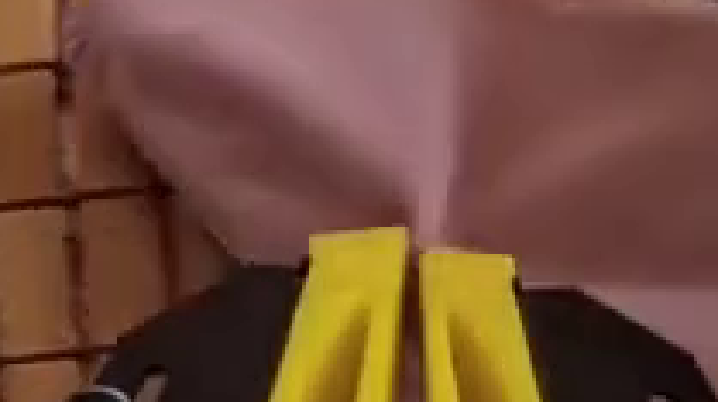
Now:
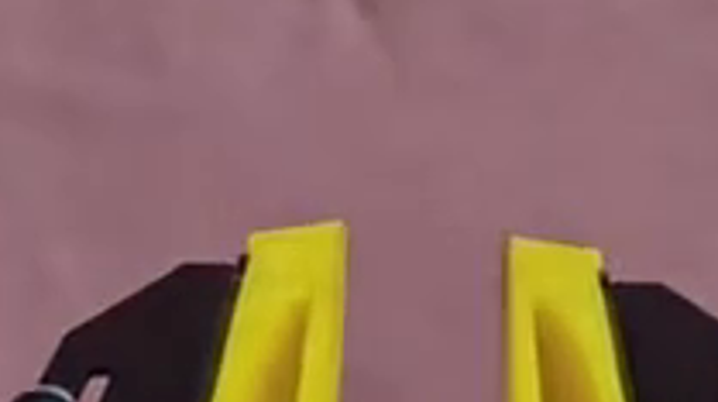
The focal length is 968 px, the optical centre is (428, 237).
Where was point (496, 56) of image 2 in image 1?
out of view
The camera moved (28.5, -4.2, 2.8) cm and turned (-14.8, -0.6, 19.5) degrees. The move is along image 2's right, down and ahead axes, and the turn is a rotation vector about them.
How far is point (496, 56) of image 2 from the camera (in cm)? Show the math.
In image 1: out of view, so can't triangulate
Estimated depth ≈ 25.9 cm
